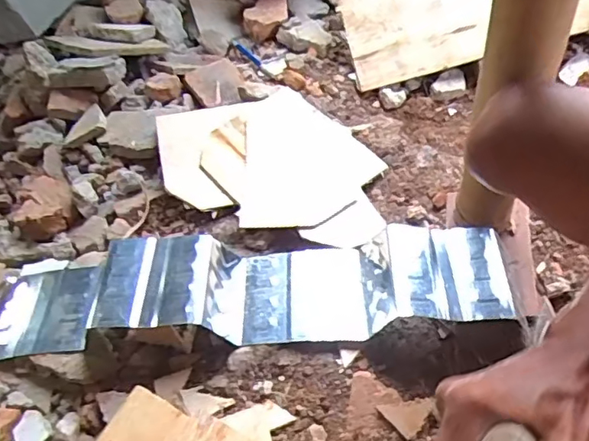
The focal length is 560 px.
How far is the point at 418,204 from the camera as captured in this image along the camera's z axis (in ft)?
2.457

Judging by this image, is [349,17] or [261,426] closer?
[261,426]

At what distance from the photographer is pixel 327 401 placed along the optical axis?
580 millimetres

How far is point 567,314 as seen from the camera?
33.8 centimetres

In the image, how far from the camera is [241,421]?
57.1 cm

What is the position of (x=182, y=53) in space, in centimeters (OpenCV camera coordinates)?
(-20.4, -30.5, 102.0)

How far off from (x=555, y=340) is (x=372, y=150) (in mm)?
509

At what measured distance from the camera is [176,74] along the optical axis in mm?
947

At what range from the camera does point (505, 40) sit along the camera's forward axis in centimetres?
45.4

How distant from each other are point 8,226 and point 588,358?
0.744 metres

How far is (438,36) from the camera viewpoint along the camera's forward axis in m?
0.953

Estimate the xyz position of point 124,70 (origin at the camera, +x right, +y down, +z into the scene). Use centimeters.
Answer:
(-27.8, -24.5, 92.1)

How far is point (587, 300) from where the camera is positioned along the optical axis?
0.334m

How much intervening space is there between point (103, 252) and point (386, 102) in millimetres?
516

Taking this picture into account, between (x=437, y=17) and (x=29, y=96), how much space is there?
0.700 m

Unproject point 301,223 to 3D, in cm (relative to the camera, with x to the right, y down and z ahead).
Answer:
(0.9, 0.4, 70.4)

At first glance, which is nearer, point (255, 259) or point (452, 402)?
point (452, 402)

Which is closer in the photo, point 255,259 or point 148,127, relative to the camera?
point 255,259

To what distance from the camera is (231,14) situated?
109.4 centimetres

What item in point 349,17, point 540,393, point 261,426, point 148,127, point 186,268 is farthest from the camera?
point 349,17

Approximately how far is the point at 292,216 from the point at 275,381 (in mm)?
211

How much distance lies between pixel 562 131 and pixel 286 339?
1.161ft

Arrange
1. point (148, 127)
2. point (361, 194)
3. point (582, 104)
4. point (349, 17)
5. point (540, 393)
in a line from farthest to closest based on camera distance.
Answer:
point (349, 17), point (148, 127), point (361, 194), point (582, 104), point (540, 393)
